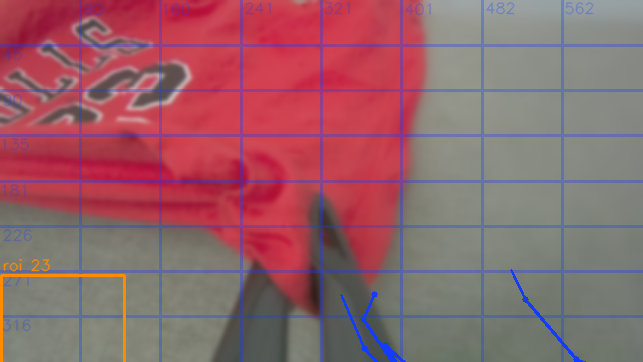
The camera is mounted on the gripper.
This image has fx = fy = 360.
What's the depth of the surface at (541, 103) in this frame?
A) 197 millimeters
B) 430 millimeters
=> A)
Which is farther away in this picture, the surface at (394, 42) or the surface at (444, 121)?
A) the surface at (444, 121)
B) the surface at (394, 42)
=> B)
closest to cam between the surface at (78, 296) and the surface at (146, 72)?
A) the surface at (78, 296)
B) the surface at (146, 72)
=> A)
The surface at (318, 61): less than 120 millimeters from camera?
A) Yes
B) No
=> B)
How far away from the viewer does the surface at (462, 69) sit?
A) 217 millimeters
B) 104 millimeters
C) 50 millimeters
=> A)
